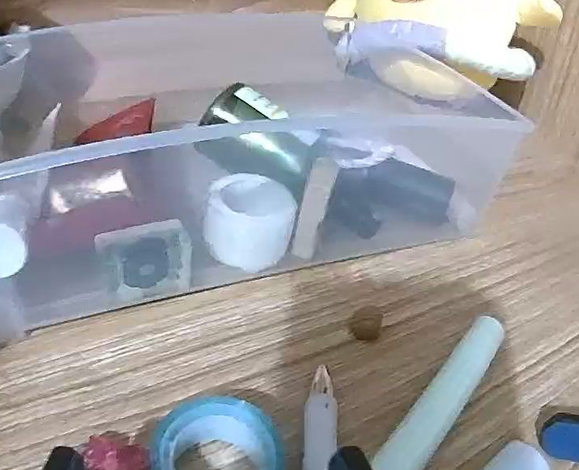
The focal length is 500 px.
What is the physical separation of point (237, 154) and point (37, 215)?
66mm

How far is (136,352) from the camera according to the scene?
173mm

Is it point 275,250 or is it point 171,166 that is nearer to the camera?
point 171,166

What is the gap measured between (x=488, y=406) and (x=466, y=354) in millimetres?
24

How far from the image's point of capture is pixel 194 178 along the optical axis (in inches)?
6.33

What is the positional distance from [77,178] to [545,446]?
7.50 inches

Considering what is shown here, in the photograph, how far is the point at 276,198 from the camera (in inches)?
7.28

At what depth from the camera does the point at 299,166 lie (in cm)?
17.9

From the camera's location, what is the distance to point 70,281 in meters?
0.163

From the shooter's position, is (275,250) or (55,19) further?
(55,19)

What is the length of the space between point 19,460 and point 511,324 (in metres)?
0.215

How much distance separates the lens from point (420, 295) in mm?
224

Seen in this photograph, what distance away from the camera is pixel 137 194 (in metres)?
0.154

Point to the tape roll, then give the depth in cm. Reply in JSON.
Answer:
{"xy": [216, 462], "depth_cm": 14.4}

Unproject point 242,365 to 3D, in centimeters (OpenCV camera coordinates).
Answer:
(-1.7, 4.7, 17.6)

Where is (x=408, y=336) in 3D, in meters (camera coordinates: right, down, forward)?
(0.050, 0.040, 0.202)

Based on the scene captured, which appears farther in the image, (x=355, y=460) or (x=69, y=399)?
(x=69, y=399)

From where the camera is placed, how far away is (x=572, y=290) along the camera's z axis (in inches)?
9.95
